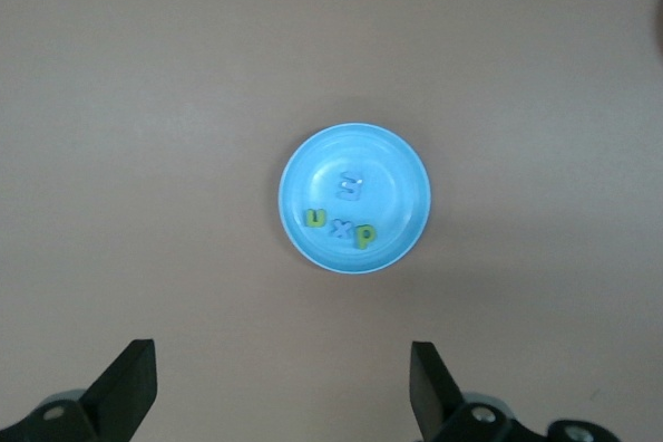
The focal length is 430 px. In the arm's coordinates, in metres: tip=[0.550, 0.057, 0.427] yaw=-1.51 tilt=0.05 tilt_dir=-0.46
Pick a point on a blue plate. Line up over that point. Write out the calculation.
Blue plate: at (354, 186)
Going straight down, the gripper lands at: (295, 234)
Offset right in the picture ≈ 0.082 m
Offset up in the picture ≈ 0.062 m
Picture right, in the arm's axes = (cos(yaw), sin(yaw)) = (cos(-1.51), sin(-1.51)) = (0.061, -0.998)
Picture up, in the arm's axes = (-sin(yaw), cos(yaw)) = (0.998, 0.061)
Move = offset right · picture right + offset up · picture up = 0.082 · (0.061, -0.998) + 0.062 · (0.998, 0.061) = (0.067, -0.078) m
New position = tip + move = (0.550, 0.057) + (0.067, -0.078) = (0.617, -0.021) m
Length of the move = √(0.067² + (-0.078)²) = 0.103 m
Lined up before moving (within 0.02 m)? 0.103 ≥ 0.02, so no
